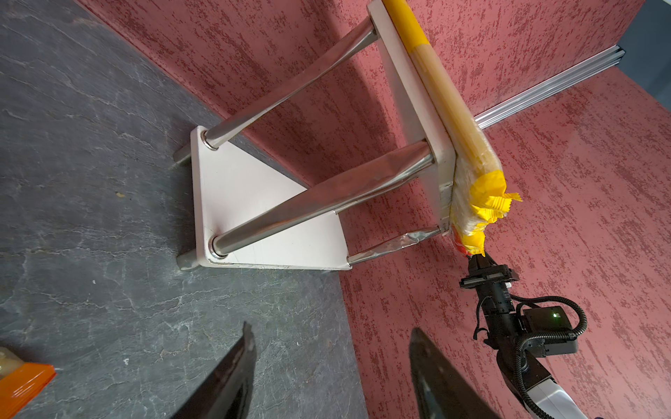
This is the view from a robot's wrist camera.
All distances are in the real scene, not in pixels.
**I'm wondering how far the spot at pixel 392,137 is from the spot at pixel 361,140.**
about 0.107 m

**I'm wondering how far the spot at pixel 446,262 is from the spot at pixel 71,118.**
about 0.804 m

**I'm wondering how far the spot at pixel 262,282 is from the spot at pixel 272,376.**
about 0.143 m

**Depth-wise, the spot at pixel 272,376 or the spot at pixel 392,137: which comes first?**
the spot at pixel 272,376

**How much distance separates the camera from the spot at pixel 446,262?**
about 0.699 m

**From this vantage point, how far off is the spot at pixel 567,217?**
about 0.605 m

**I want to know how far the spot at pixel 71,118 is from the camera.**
about 0.266 m

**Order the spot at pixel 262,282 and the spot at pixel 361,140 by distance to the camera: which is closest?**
the spot at pixel 262,282

